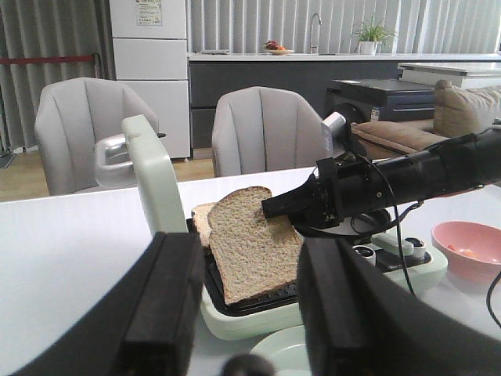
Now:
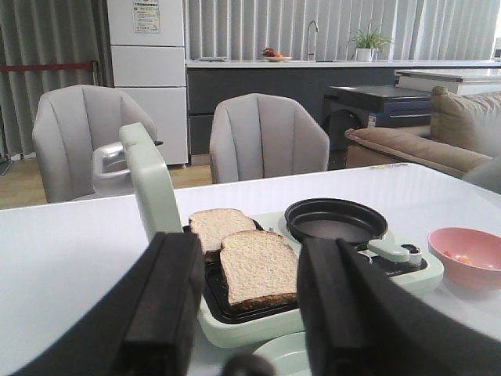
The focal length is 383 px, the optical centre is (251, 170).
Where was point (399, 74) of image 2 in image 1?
[403, 67]
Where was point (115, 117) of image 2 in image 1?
[117, 109]
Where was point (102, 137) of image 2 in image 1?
[105, 129]
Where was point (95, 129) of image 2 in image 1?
[98, 122]
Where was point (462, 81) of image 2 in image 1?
[466, 74]
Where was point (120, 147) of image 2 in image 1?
[123, 139]
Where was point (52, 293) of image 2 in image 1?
[55, 285]
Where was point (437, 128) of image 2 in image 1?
[441, 122]
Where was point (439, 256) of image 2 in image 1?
[443, 250]
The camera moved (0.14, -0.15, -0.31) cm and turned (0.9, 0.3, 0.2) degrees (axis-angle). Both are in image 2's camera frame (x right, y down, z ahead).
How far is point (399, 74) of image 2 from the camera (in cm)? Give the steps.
Same point in image 1: (403, 67)
Lens distortion: small
Without the rotation = (403, 67) rotated by (-0.9, -0.3, -0.2) degrees = (400, 73)
Parallax in x = 400 - 399 = 1 px, too small to triangulate
Estimated depth ≈ 298.3 cm
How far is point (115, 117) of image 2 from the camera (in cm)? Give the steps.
Same point in image 1: (117, 109)
Lens distortion: small
Without the rotation = (117, 109) rotated by (-0.9, -0.3, -0.2) degrees = (115, 116)
Parallax in y = 116 - 117 = -1 px, too small to triangulate
Estimated depth ≈ 169.3 cm
